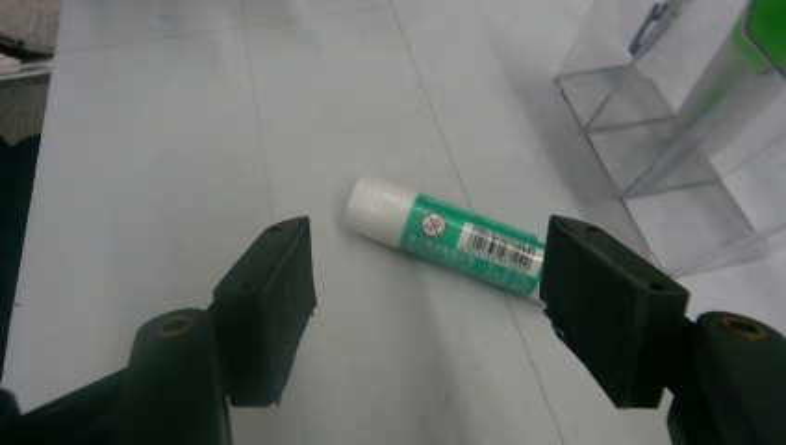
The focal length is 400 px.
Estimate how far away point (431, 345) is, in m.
0.164
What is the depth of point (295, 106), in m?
0.217
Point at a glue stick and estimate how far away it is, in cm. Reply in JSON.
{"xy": [397, 216], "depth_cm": 16.3}
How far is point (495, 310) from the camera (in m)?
0.172
